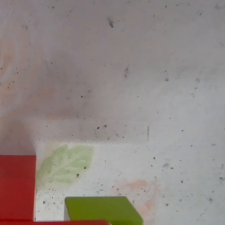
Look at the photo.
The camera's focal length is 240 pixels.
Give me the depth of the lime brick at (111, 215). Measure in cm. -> roughly 11.1 centimetres
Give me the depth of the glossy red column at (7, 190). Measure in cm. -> roughly 11.4 centimetres
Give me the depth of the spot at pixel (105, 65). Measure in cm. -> roughly 16.7 centimetres
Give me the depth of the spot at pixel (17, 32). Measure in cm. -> roughly 14.7 centimetres
